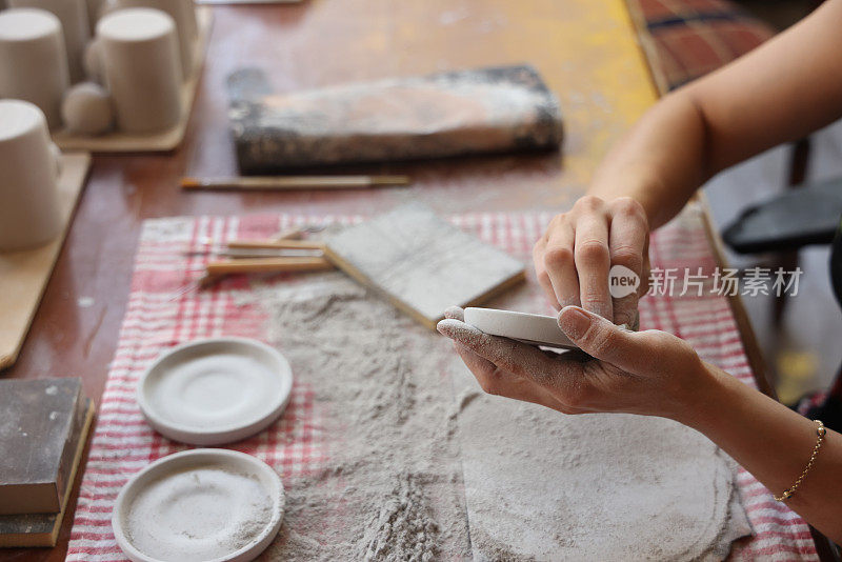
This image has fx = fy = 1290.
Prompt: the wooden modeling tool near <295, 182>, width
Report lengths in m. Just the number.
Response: 0.010

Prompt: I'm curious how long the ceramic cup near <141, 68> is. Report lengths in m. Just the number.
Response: 0.104

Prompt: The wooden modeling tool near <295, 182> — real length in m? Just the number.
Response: 0.188

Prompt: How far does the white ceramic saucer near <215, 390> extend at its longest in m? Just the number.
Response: 0.104

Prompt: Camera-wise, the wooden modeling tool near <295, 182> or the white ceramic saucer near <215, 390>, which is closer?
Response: white ceramic saucer

